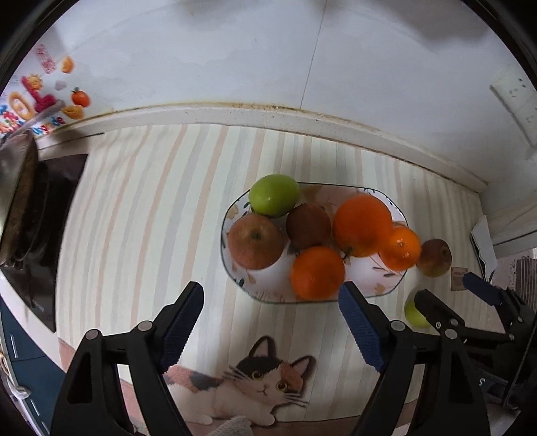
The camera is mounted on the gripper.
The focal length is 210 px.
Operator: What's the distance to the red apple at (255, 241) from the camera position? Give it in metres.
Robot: 0.210 m
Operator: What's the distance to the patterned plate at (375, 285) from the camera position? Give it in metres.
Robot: 0.257 m
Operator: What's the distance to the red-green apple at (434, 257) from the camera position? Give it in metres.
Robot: 0.242 m
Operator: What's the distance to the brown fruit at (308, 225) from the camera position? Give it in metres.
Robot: 0.233 m
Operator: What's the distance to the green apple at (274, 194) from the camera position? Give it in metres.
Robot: 0.232 m
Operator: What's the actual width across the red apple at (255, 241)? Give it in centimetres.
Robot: 6.2 cm
